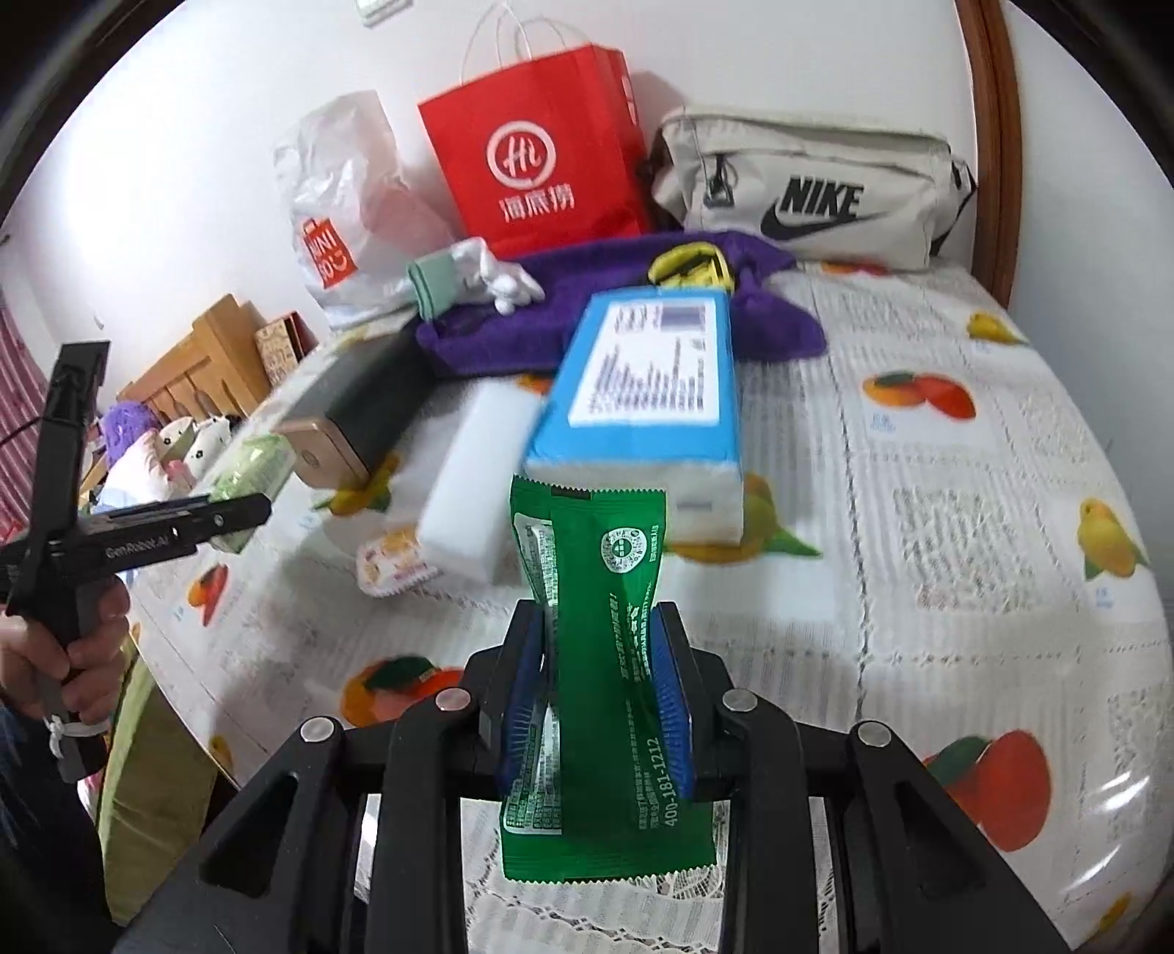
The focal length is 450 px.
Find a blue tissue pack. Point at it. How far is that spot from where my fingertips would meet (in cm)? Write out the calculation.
Where the fingertips would meet: at (600, 623), depth ≈ 12.9 cm
Blue tissue pack: at (645, 388), depth ≈ 19.7 cm
Ahead = object depth - fingertip depth = 19.7 - 12.9 = 6.8 cm
Right of the fingertips ≈ 2.1 cm
Down from the fingertips ≈ -8.6 cm
Distance = √(ahead² + right² + down²) = √(6.8² + 2.1² + (-8.6)²) = 11.2 cm
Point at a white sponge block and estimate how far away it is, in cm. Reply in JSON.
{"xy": [478, 468], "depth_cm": 17.9}
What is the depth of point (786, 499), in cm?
21.2
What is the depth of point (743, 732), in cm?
6.7
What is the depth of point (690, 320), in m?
0.230
